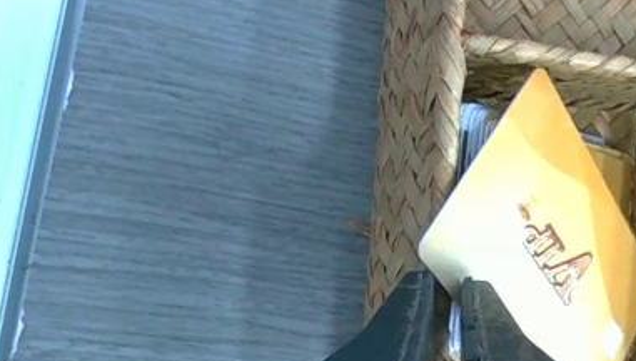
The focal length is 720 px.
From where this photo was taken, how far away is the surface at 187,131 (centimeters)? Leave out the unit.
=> 20.0
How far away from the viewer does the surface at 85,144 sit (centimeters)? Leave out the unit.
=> 19.7
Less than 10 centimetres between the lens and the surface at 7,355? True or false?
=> False.
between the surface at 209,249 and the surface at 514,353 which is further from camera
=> surface at 209,249
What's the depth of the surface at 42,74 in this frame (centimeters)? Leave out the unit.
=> 20.4
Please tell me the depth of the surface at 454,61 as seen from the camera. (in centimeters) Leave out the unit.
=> 14.8
